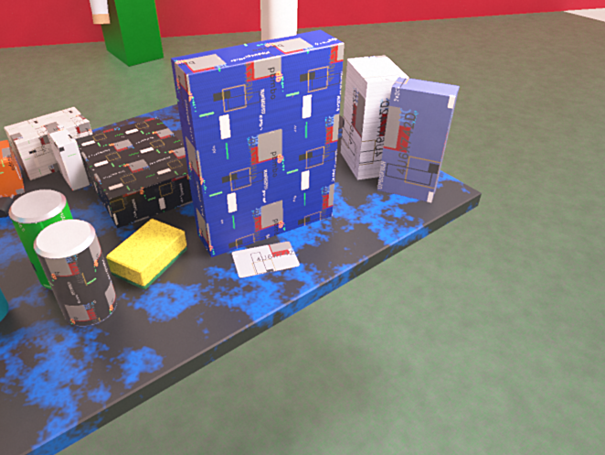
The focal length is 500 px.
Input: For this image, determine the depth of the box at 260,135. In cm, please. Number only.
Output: 63.0
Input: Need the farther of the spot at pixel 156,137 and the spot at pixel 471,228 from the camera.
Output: spot at pixel 471,228
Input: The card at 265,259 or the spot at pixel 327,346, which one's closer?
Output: card at 265,259
